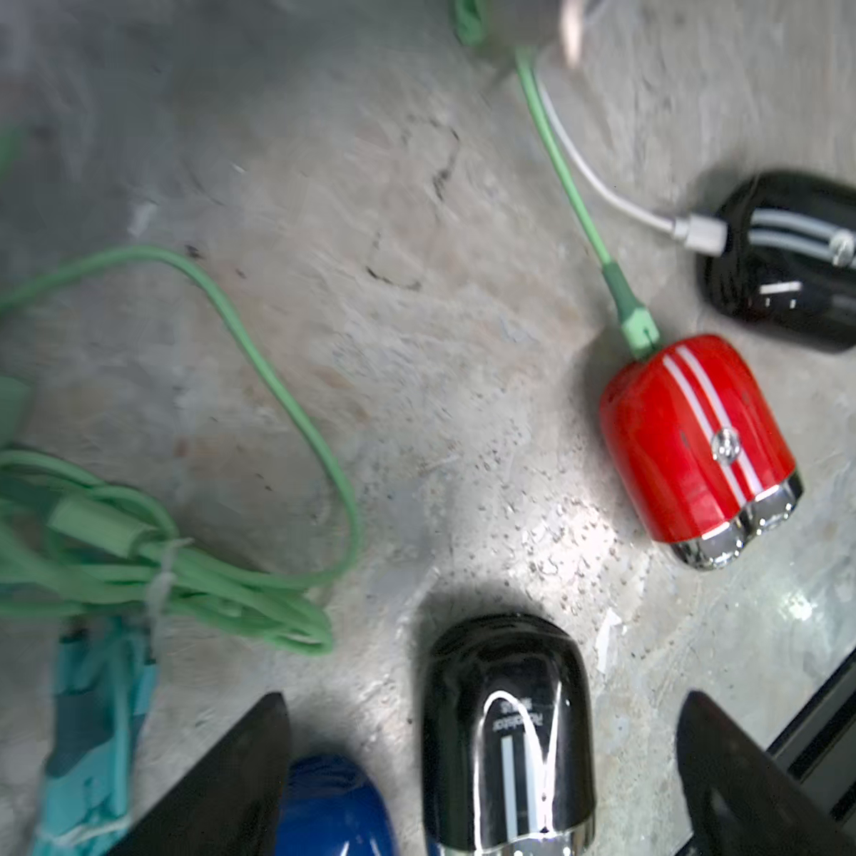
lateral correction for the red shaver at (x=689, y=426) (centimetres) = right 7
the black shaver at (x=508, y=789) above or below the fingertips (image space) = below
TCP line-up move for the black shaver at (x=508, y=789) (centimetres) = right 1; down 6
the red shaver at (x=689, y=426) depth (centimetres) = 15
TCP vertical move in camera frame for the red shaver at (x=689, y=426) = up
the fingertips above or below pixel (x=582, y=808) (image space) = above
